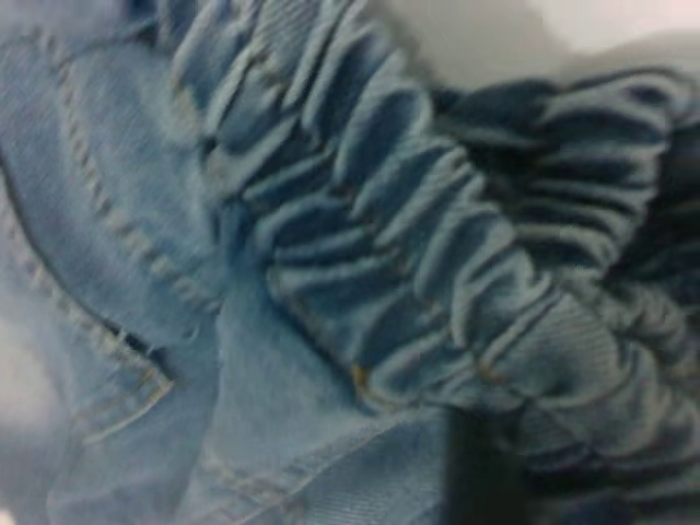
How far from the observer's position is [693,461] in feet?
0.402

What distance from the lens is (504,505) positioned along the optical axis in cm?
8.8
